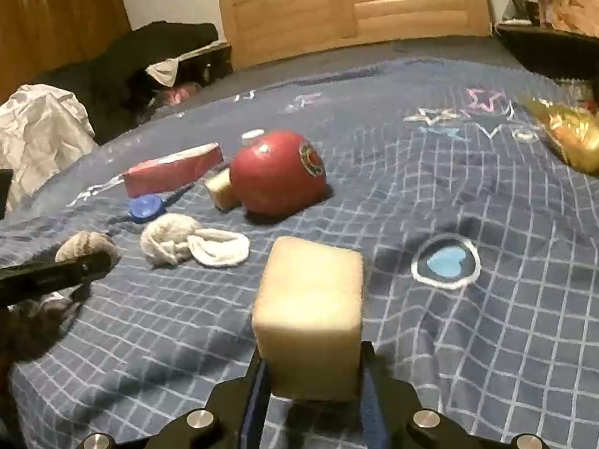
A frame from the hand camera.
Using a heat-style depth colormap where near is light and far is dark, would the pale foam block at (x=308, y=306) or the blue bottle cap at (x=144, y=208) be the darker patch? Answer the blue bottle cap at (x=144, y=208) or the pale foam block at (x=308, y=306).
the blue bottle cap
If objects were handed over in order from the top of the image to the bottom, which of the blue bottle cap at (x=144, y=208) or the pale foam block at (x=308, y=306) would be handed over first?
the blue bottle cap
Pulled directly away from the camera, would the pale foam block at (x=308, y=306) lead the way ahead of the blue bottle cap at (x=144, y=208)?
no
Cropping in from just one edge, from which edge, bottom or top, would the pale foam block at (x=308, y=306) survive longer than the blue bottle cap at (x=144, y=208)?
top
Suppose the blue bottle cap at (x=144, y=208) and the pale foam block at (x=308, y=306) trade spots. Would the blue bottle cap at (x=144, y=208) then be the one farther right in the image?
yes
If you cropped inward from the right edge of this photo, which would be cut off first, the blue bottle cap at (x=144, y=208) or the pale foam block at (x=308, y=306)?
the pale foam block
